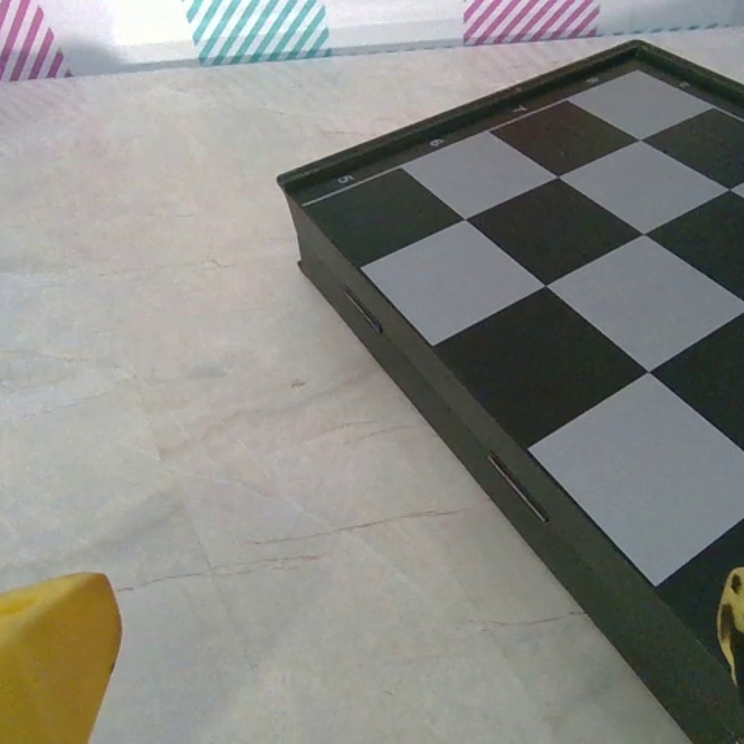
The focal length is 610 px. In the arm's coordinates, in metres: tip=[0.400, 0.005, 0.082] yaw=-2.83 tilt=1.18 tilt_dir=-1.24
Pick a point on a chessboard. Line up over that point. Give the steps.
Chessboard: at (617, 310)
Spot straight below the gripper: (429, 715)
Error right in the picture ≈ 0.057 m
Error up in the picture ≈ 0.092 m
Picture right, in the arm's axes = (cos(yaw), sin(yaw)) = (cos(-2.83), sin(-2.83)) = (-0.952, -0.307)
Picture up, in the arm's axes = (-sin(yaw), cos(yaw)) = (0.307, -0.952)
Move = error right * picture right + error up * picture up = 0.057 * (-0.952, -0.307) + 0.092 * (0.307, -0.952) = (-0.026, -0.105) m
Target = tip + move = (0.400, 0.005) + (-0.026, -0.105) = (0.374, -0.100) m
Distance to move = sqrt((-0.026)^2 + (-0.105)^2) = 0.108 m
Lined up before the move (within 0.02 m)? 0.108 >= 0.02, so no
